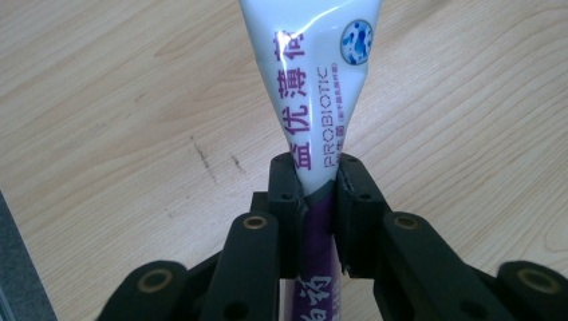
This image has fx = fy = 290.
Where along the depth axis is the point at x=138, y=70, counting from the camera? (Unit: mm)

Approximately 244 mm.

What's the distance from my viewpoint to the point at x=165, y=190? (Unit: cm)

Maybe 22.1 cm.

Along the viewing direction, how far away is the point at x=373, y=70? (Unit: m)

I'd estimate 0.229 m.

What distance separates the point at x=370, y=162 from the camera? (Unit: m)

Estimated at 0.214 m.

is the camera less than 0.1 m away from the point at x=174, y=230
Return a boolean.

False

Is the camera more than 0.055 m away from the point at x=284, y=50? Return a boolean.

True

